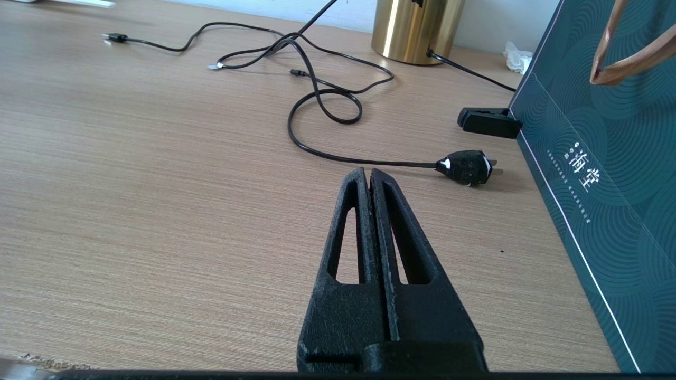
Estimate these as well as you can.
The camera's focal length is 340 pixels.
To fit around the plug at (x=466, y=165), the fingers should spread three centimetres.
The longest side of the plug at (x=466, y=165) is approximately five centimetres.
